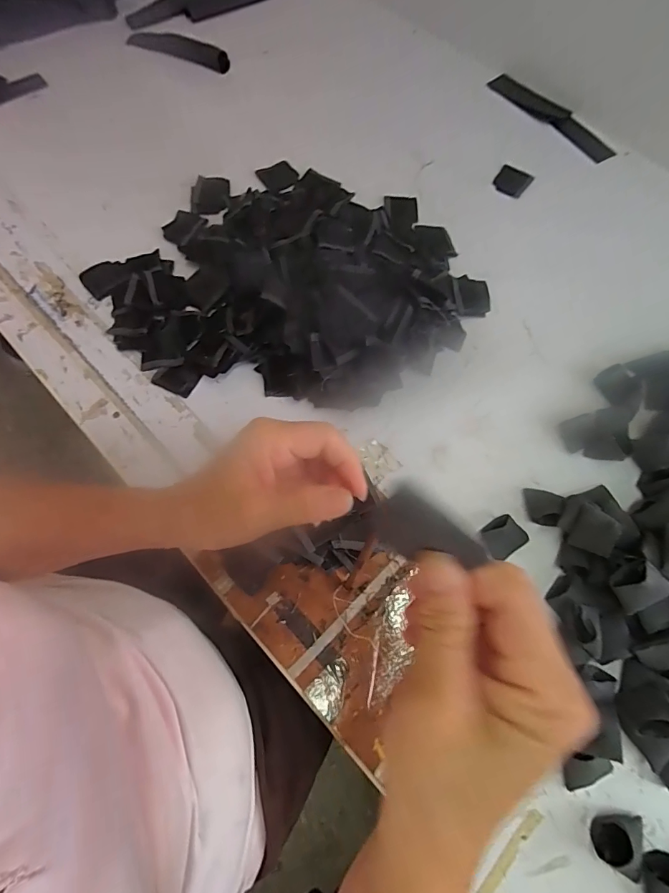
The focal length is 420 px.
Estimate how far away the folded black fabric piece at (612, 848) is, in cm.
32.4
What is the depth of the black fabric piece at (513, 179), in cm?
60.9
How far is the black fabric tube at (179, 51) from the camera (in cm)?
71.0
